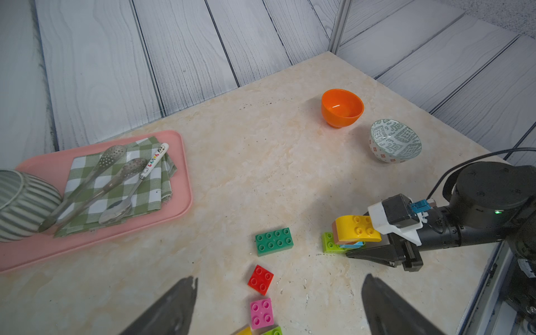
**Question:** To grab the pink tray at (181, 188), do I steer left or right?
**Answer:** left

**Question:** What's the lateral misalignment of the red square brick at (260, 280) relative to the jaws? In cm, please. Count left as positive.
**Answer:** 2.2

**Question:** Q: lateral offset of the dark green oblong brick at (274, 241) from the end effector's fingertips. In cm, please. Use signs: + is left.
**Answer:** 0.1

**Question:** How far past the fingertips, in the pointing direction, is the pink tray at (181, 188)? In cm, please.
**Answer:** 25.9

**Question:** What is the separation between the fingertips and the white-handled spoon at (153, 160)? In cm, please.
**Answer:** 37.6

**Question:** How far past the fingertips, in the pointing direction, is the red square brick at (260, 280)? In cm, please.
**Answer:** 13.3

